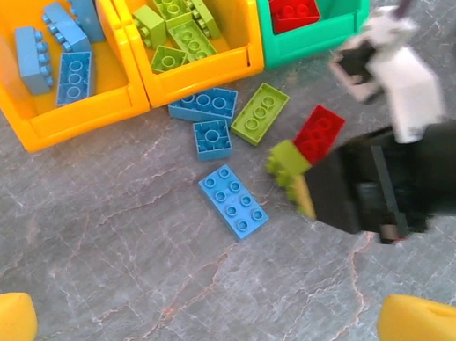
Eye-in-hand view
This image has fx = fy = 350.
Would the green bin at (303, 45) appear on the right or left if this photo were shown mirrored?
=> left
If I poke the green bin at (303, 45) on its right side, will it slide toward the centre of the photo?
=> yes
